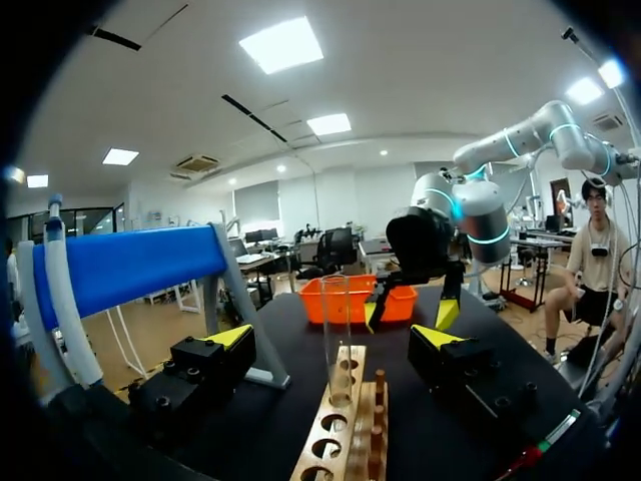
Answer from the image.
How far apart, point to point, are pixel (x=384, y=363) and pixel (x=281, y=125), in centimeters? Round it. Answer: 329 cm
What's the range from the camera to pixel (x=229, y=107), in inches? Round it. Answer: 76 in
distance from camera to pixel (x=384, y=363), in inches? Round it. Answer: 13 in
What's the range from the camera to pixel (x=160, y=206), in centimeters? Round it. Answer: 353 cm
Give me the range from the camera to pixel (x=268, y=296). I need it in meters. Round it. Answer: 2.71 m
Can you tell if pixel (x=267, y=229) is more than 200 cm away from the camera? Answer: yep
